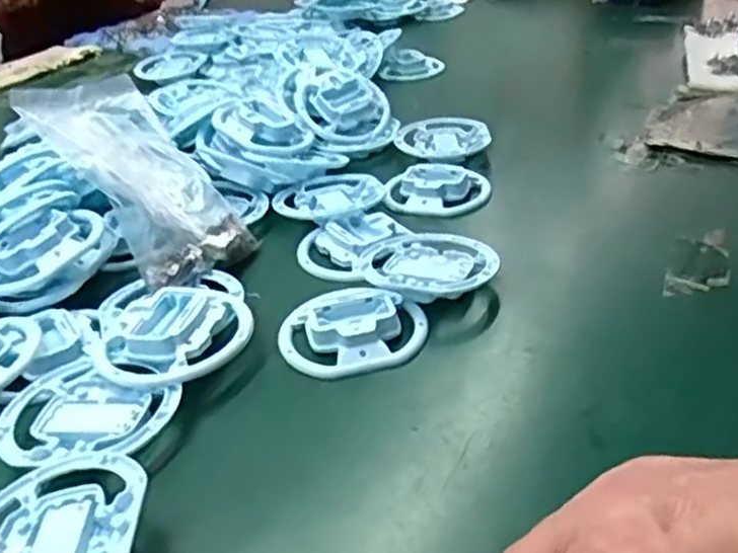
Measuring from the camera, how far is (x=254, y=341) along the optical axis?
21.34 inches

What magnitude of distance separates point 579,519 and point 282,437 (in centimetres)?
25.5

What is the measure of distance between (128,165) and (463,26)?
941mm

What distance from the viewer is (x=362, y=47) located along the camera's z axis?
1064mm

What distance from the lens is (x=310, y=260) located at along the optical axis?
645 millimetres

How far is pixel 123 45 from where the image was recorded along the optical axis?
1.388 metres

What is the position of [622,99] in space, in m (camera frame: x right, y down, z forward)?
(0.457, -0.319, 1.314)

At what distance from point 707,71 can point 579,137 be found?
1.498 ft

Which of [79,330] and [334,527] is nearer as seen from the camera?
[334,527]

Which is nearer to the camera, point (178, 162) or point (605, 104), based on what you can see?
point (178, 162)

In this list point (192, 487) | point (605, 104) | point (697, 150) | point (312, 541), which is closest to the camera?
point (312, 541)

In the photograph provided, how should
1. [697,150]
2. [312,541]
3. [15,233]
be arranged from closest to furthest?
[312,541] → [15,233] → [697,150]

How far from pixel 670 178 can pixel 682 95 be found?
21.0 cm

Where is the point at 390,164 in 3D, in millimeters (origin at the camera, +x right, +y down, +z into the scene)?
(24, -124, 820)

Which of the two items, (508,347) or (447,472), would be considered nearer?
(447,472)

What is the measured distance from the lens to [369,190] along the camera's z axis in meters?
0.715

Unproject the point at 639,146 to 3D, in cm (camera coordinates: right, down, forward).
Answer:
(29.3, -14.1, 79.1)

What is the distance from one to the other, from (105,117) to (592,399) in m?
0.465

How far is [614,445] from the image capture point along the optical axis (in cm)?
43.1

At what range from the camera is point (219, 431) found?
0.470 meters

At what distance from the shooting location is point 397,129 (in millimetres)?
855

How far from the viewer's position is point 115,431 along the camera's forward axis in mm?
462

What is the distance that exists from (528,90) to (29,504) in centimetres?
118.6
